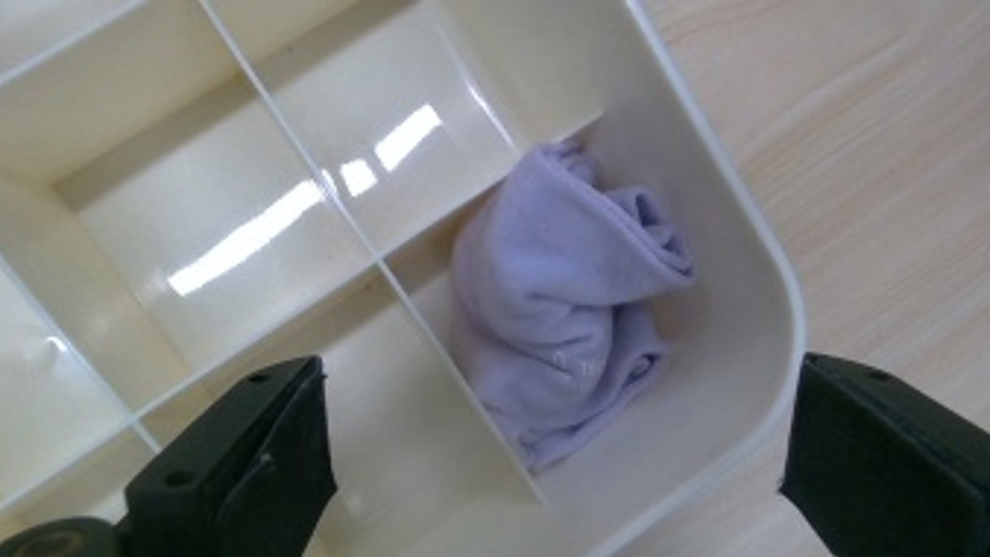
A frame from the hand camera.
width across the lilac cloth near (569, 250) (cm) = 6
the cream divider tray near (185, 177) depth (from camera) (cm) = 16
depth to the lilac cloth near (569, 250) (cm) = 13
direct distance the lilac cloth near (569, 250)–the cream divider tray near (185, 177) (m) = 0.10
